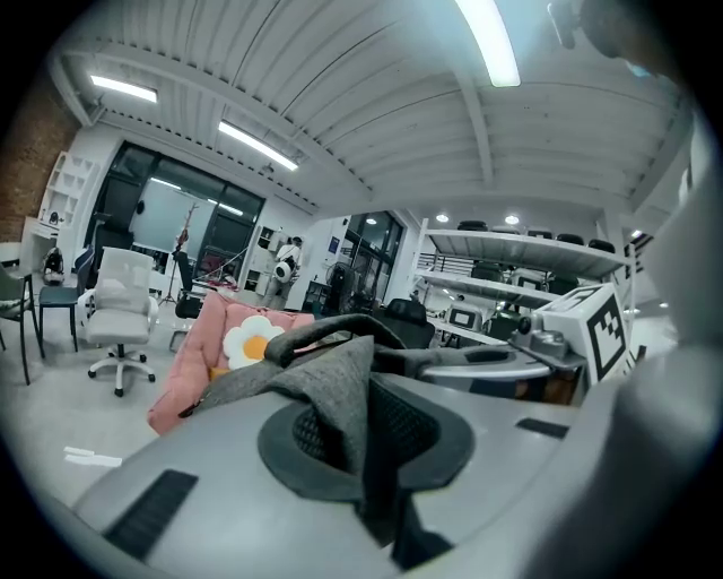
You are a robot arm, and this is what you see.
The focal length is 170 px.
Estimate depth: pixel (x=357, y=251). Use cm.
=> About 569.1 centimeters
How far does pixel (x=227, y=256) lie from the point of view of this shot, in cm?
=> About 328.5 centimeters
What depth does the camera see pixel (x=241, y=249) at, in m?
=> About 3.481 meters
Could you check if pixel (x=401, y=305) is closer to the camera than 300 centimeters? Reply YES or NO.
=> YES
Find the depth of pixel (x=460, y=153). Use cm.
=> About 150.8 centimeters
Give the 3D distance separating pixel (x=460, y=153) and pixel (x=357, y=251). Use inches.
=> About 172.5 inches
